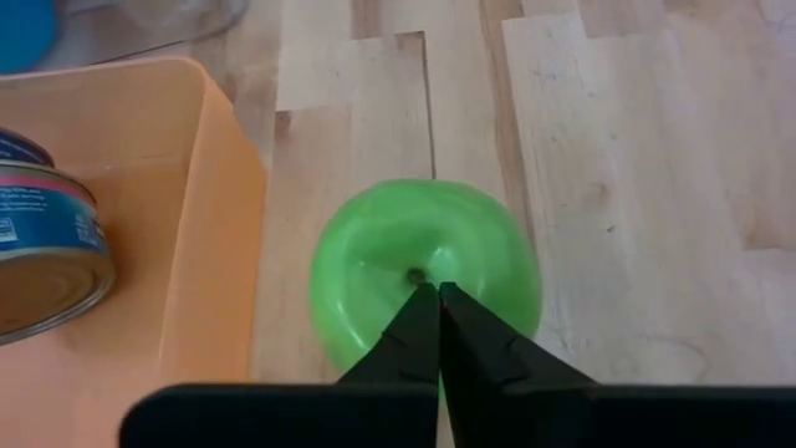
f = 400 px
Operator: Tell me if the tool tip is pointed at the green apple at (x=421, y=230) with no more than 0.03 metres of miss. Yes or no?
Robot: yes
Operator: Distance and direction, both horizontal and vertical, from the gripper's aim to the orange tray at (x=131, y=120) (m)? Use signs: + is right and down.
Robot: [-0.142, -0.038]
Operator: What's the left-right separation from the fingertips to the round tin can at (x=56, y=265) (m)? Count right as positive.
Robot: -0.151
